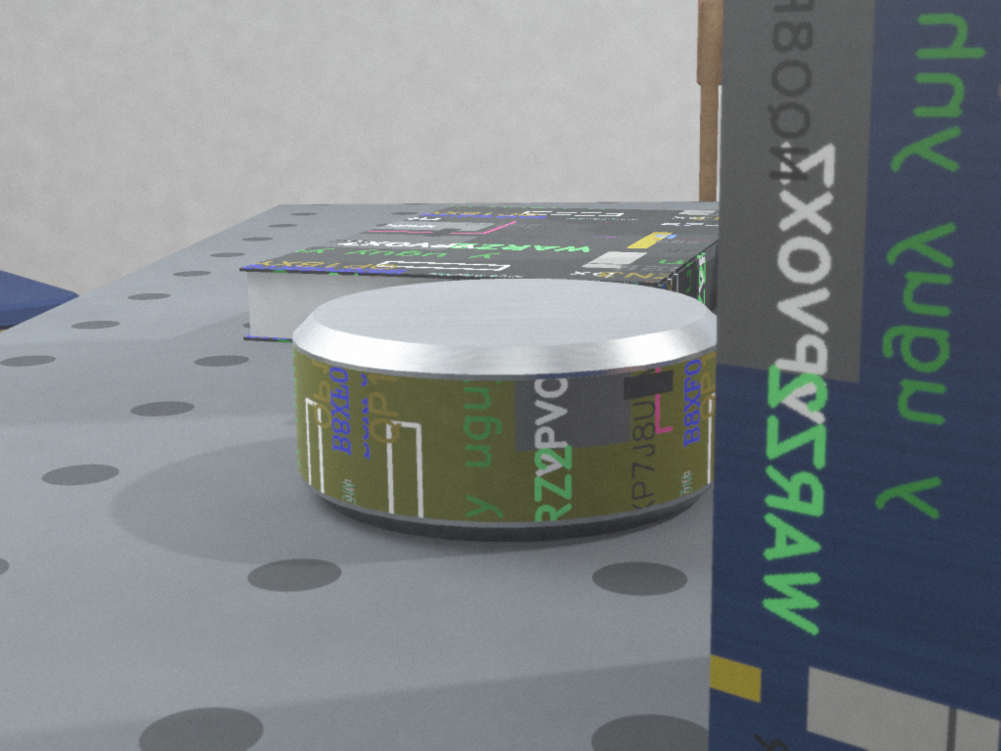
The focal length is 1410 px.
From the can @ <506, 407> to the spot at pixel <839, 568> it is 10cm.
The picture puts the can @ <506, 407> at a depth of 24cm.
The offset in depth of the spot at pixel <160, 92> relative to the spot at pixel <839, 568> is 381cm.
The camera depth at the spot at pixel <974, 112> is 12cm.
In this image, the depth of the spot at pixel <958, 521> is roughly 13cm.
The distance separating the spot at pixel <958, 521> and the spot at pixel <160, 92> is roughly 403cm.
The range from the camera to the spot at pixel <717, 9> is 217cm.
